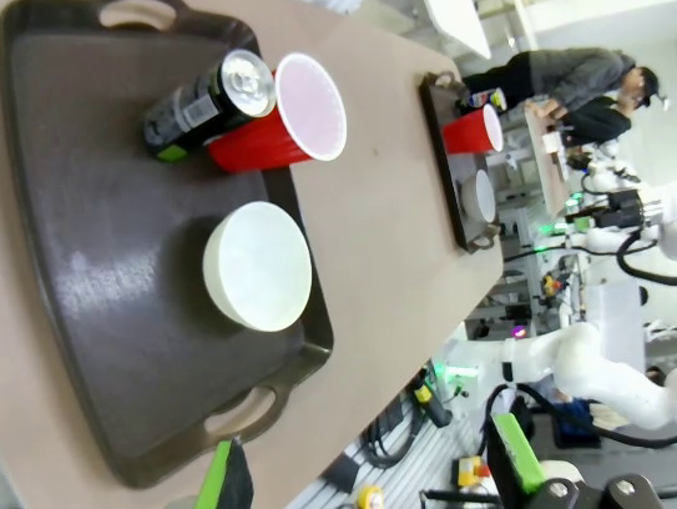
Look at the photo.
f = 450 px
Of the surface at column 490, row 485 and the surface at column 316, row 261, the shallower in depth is the surface at column 316, row 261.
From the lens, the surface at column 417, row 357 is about 28.1 in away.
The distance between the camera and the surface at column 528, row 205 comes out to 103.2 in.
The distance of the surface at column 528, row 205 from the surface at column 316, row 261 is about 95.5 in.
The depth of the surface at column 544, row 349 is 39.6 in.
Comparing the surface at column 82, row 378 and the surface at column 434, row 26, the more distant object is the surface at column 434, row 26.
